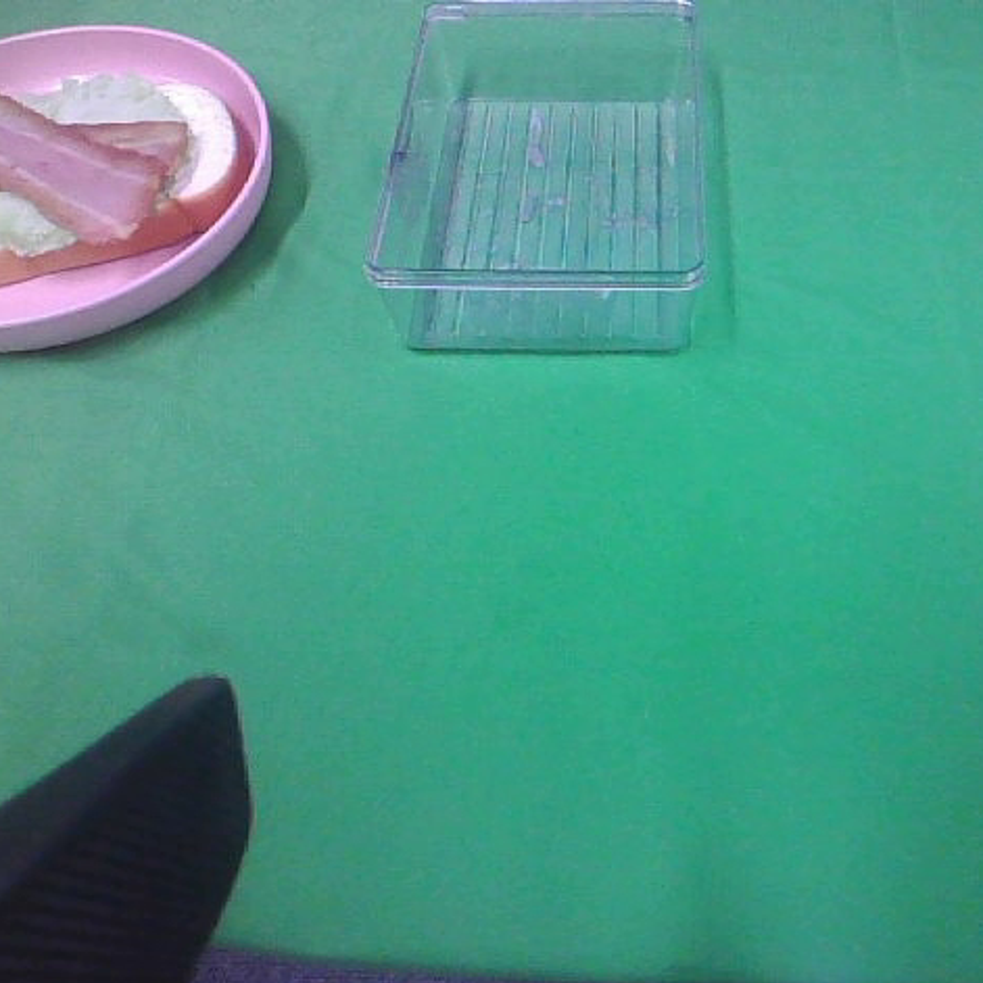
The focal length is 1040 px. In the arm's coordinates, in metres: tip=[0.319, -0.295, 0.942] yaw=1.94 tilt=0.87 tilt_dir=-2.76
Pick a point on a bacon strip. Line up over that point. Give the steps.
Bacon strip: pixel (94, 188)
Going straight down, the gripper lands at: (607, 923)
Offset right in the picture ≈ -0.223 m
Offset up in the picture ≈ 0.300 m
Picture right, in the arm's axes = (cos(yaw), sin(yaw)) = (cos(1.94), sin(1.94)) = (-0.361, 0.933)
Picture up, in the arm's axes = (-sin(yaw), cos(yaw)) = (-0.933, -0.361)
Move = offset right * picture right + offset up * picture up = -0.223 * (-0.361, 0.933) + 0.300 * (-0.933, -0.361) = (-0.199, -0.316) m
Goal = tip + move = (0.319, -0.295) + (-0.199, -0.316) = (0.120, -0.611) m
Length of the move = sqrt((-0.199)^2 + (-0.316)^2) = 0.373 m
Lined up before moving (within 0.02 m)? 0.373 >= 0.02, so no
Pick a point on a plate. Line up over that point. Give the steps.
Plate: pixel (61, 307)
Going straight down, the gripper lands at: (607, 923)
Offset right in the picture ≈ -0.219 m
Offset up in the picture ≈ 0.232 m
Picture right, in the arm's axes = (cos(yaw), sin(yaw)) = (cos(1.94), sin(1.94)) = (-0.361, 0.933)
Picture up, in the arm's axes = (-sin(yaw), cos(yaw)) = (-0.933, -0.361)
Move = offset right * picture right + offset up * picture up = -0.219 * (-0.361, 0.933) + 0.232 * (-0.933, -0.361) = (-0.137, -0.288) m
Goal = tip + move = (0.319, -0.295) + (-0.137, -0.288) = (0.182, -0.583) m
Length of the move = sqrt((-0.137)^2 + (-0.288)^2) = 0.319 m
Lined up before moving (within 0.02 m)? 0.319 >= 0.02, so no
